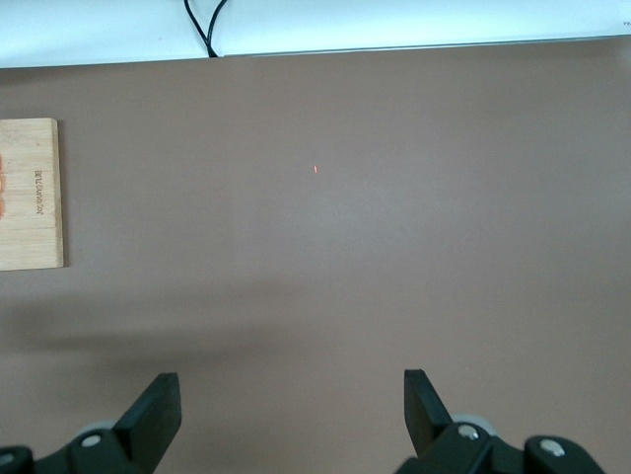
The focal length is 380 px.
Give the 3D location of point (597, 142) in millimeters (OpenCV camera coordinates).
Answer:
(478, -163, 644)

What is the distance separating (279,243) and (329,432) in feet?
1.05

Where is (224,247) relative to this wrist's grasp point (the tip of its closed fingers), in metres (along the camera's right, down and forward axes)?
(-0.142, -0.045, 0.460)

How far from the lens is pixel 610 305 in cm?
64.1

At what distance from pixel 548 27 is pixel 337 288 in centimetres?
56.8

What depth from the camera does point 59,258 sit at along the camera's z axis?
1.989ft

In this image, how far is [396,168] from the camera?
2.081ft

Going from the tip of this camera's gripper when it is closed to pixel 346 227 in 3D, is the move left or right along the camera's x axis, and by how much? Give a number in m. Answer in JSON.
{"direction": "right", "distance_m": 0.058}

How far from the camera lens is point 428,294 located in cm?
63.3

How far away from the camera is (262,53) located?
2.070 feet

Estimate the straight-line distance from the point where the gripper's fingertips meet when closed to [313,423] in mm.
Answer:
521

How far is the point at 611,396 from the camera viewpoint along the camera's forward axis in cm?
63.9

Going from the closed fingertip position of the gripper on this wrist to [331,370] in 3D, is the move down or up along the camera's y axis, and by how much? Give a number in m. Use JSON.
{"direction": "down", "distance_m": 0.157}

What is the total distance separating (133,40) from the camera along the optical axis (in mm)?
621

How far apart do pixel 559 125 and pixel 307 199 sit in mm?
448

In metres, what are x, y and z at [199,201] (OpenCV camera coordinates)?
(-0.194, -0.060, 0.624)

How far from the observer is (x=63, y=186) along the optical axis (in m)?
0.62

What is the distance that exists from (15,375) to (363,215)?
2.037ft

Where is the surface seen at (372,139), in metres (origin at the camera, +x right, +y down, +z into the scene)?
(0.090, -0.164, 0.634)

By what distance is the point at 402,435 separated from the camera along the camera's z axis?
24.73 inches

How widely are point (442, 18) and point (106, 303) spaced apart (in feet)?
2.38

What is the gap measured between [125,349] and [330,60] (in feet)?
1.91
